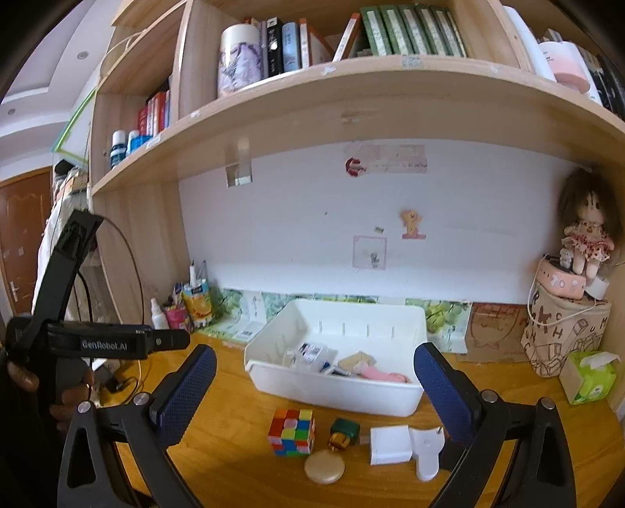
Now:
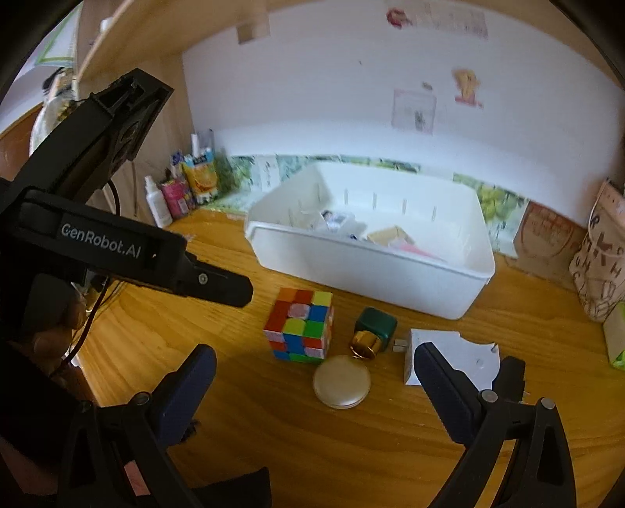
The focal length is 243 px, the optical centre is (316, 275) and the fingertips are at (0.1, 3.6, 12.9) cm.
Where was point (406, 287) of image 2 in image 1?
[365, 401]
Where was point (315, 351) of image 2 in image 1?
[304, 448]
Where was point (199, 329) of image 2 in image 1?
[213, 436]
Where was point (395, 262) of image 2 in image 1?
[354, 386]
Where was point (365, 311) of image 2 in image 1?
[336, 420]
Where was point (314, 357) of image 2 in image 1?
[303, 453]
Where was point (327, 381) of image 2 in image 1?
[314, 467]
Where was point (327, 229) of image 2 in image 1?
[306, 362]
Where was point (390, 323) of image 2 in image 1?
[355, 426]
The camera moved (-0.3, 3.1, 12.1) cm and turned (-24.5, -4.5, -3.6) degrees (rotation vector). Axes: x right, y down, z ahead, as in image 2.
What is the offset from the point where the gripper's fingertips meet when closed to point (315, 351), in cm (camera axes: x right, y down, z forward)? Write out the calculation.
Match in image 1: (304, 448)
Lens distortion: too large to triangulate
Depth ~ 21.9 cm
Right of the camera ~ -0.1 cm
Down from the camera ~ 7.1 cm
From the fingertips = (right, down, depth) - fingertips = (-0.1, 7.1, 21.9) - (0.1, 3.6, 12.9) = (-0.2, 3.5, 9.0) cm
Would the fingertips close on that exact spot? no
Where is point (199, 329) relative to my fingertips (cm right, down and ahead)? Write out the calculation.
Match in image 1: (213, 436)
Lens distortion: too large to triangulate
Depth ~ 28.2 cm
Right of the camera ~ -15.0 cm
Down from the camera ~ 6.9 cm
From the fingertips = (right, down, depth) - fingertips = (-15.0, 6.9, 28.2) - (0.1, 3.6, 12.9) = (-15.1, 3.3, 15.3) cm
Would the fingertips close on that exact spot? no
